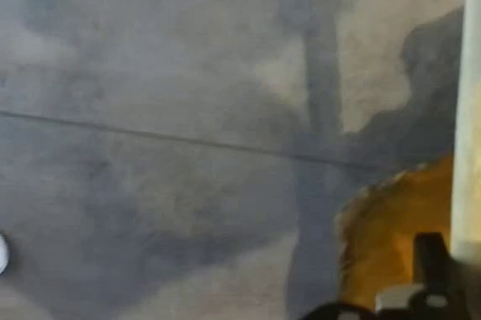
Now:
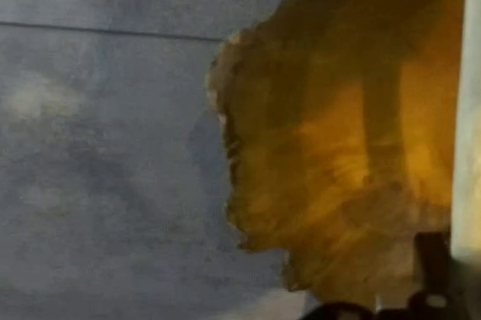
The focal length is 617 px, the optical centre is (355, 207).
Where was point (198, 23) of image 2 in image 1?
[313, 149]
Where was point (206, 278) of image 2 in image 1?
out of view
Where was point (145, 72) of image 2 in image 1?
[264, 179]
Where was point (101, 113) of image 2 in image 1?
[223, 206]
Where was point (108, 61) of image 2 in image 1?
[236, 169]
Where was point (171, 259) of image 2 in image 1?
[259, 319]
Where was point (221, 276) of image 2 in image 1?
out of view
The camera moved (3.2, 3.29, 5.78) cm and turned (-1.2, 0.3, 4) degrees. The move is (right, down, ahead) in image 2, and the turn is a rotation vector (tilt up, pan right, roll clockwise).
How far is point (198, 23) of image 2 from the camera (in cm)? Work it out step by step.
Same point in image 1: (313, 149)
Lens distortion: small
Corrected for the turn = (313, 149) rotated by (1.2, -0.3, -4) degrees = (305, 139)
Parallax in y = 139 - 23 = 116 px
Pixels from centre = 139 - 207 = -68 px
Depth = (focal length * move down - pixels from centre * move ahead) / parallax = (617 * 3.29 - (-68) * 5.78) / 116 = (2029.93 - (-393.04)) / 116 = 2422.97 / 116 = 20.9 cm
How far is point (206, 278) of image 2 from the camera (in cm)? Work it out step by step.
Same point in image 1: out of view, so can't triangulate
Estimated depth ≈ 27.5 cm
